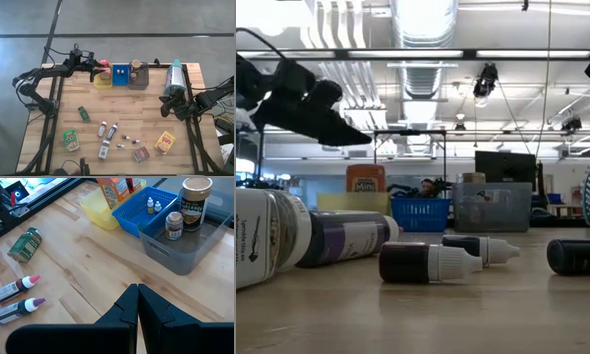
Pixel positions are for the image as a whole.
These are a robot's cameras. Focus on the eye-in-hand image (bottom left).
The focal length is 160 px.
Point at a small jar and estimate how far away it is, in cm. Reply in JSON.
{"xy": [173, 225], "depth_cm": 36.1}
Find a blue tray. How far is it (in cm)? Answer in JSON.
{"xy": [144, 208], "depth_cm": 49.4}
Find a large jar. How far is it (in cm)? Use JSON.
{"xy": [195, 202], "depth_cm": 33.5}
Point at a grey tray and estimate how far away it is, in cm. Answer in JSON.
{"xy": [199, 232], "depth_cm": 39.8}
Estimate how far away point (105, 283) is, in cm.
37.0
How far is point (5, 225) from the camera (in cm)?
58.2
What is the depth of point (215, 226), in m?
0.400
